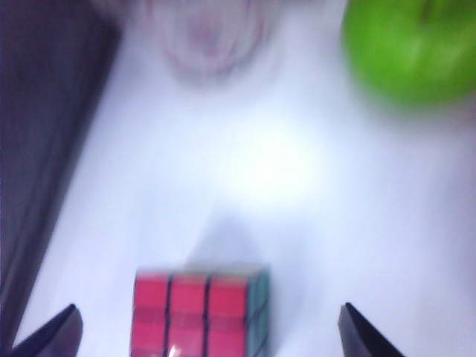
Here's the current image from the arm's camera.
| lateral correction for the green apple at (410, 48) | right |
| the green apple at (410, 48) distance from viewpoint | 14.8 centimetres |
